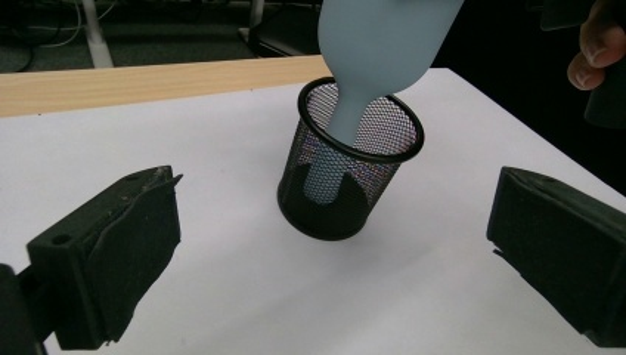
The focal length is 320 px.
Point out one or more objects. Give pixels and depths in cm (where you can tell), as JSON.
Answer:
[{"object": "white table cover", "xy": [185, 133], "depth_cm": 30.1}, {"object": "pale blue hairbrush", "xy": [369, 67], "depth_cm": 18.3}, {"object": "black mesh pen cup", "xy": [350, 170]}]

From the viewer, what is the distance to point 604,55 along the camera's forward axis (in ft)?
0.518

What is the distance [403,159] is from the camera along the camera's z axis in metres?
0.199

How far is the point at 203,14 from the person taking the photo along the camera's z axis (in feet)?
6.076

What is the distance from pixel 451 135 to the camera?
0.424 metres

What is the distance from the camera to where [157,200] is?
0.075 m

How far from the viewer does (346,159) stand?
0.196 meters

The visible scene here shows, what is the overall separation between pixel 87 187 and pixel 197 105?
134 mm

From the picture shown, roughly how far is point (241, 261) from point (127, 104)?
226 millimetres

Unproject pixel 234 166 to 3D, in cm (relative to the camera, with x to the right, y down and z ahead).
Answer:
(-7.0, -0.9, 28.9)

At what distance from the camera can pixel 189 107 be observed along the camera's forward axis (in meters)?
0.328

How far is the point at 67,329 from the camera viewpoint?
57 mm

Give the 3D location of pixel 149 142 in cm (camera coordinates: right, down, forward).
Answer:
(-14.3, -3.0, 28.3)

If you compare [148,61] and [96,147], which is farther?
[148,61]

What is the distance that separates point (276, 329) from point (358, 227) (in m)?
0.102

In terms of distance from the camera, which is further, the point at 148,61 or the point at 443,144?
the point at 148,61

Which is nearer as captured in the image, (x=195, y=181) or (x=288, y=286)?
(x=288, y=286)

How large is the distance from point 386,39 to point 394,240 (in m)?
0.172
